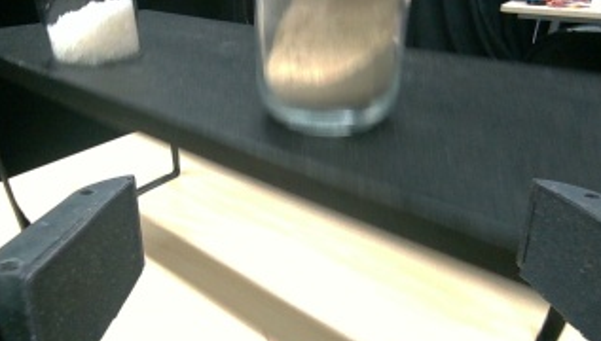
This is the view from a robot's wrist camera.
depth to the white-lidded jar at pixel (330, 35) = 170mm
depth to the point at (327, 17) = 167mm
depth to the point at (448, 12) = 2166mm
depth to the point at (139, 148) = 590mm
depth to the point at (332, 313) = 320mm
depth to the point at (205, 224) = 427mm
